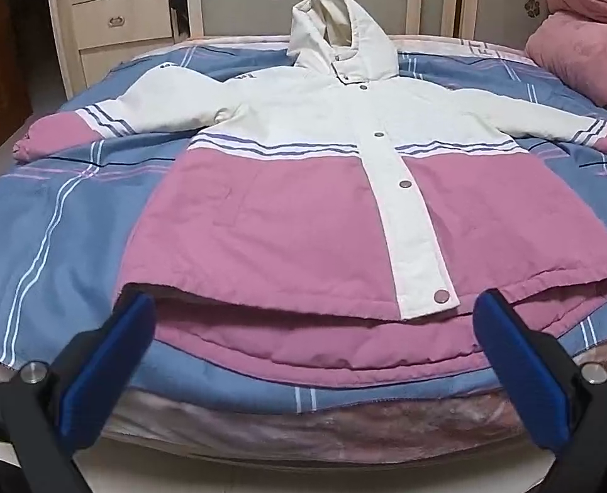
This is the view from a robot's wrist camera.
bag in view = No
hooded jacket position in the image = x=312, y=184
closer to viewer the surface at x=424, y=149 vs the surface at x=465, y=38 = surface at x=424, y=149
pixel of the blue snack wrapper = No blue snack wrapper in view
